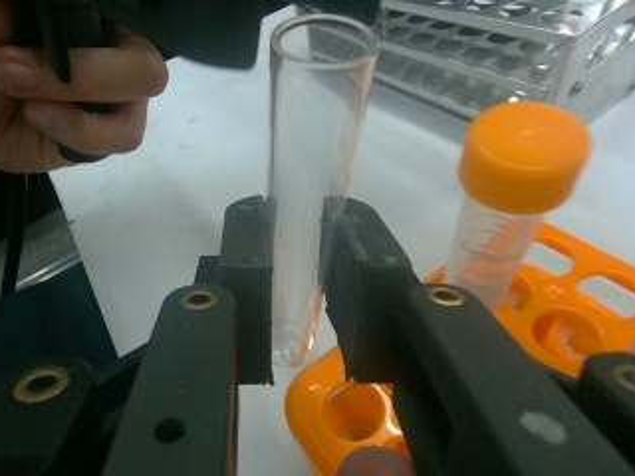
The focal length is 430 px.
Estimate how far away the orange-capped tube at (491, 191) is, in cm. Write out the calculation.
Actual span ≈ 1.7 cm
Endpoints: (459, 176), (542, 217)
Span in the image = √((542 - 459)² + (217 - 176)²) = 93 px
Depth = focal length × actual span / span in the image = 430 × 1.7 / 93 = 7.9 cm
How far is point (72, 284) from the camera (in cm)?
34.4
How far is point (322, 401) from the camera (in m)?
0.14
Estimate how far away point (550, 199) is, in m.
0.08
